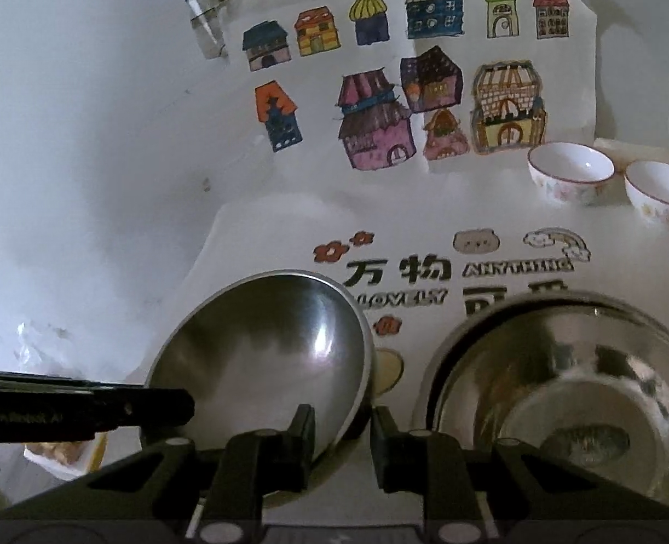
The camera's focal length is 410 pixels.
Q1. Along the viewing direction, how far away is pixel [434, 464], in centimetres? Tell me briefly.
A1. Along the camera's viewing axis, pixel [434, 464] is 7.9 centimetres out.

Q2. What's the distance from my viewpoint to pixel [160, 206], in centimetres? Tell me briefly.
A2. The estimated depth of pixel [160, 206] from the camera is 50.6 centimetres.

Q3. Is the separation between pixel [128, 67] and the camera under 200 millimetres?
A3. No

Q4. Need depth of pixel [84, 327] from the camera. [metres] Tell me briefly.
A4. Pixel [84, 327] is at a depth of 0.713 metres.

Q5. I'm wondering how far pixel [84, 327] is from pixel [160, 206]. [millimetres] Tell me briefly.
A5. Pixel [160, 206] and pixel [84, 327] sit about 399 millimetres from each other.

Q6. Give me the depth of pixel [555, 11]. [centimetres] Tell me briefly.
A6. The depth of pixel [555, 11] is 29.0 centimetres.

